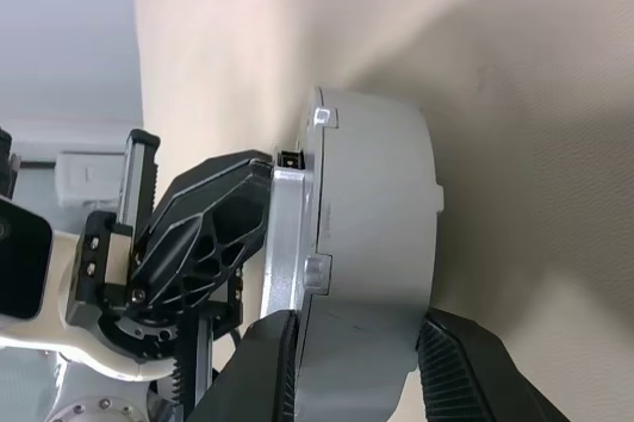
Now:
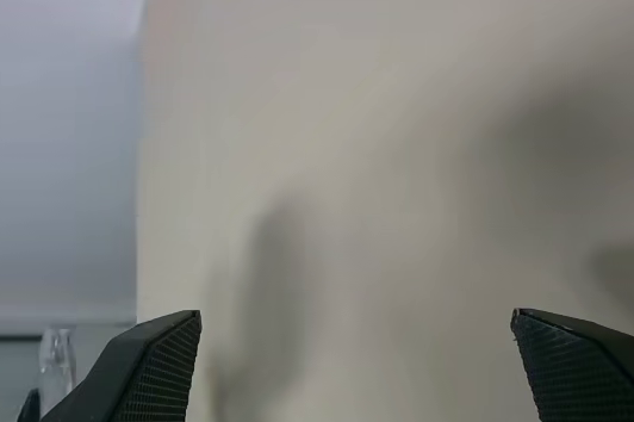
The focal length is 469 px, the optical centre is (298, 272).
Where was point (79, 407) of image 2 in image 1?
on the gripper
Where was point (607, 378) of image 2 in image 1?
on the gripper
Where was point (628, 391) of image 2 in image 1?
on the gripper
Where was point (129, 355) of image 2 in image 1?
on the gripper
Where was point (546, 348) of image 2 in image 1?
on the gripper
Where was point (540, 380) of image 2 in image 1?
on the gripper
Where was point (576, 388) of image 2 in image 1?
on the gripper
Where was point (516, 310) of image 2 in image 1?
on the gripper
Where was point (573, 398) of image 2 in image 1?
on the gripper
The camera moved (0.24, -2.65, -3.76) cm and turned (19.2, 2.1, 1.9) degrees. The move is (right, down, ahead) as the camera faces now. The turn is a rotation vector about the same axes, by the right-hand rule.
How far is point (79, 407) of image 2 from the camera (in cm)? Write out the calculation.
In image 1: it moves with the camera, so can't triangulate
Depth by eye ≈ 6.2 cm
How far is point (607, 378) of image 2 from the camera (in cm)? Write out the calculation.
In image 1: it moves with the camera, so can't triangulate
Depth by eye ≈ 7.1 cm
